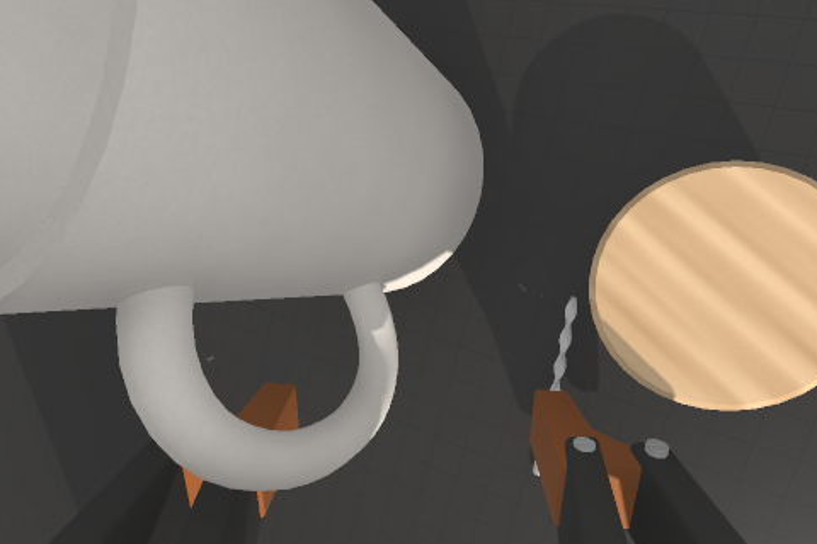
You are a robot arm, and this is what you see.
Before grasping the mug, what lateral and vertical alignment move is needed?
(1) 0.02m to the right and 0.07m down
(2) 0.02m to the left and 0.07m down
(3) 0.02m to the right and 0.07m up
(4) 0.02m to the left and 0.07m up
4

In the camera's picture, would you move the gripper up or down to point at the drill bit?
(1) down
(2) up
2

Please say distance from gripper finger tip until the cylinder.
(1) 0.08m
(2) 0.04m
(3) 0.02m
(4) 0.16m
1

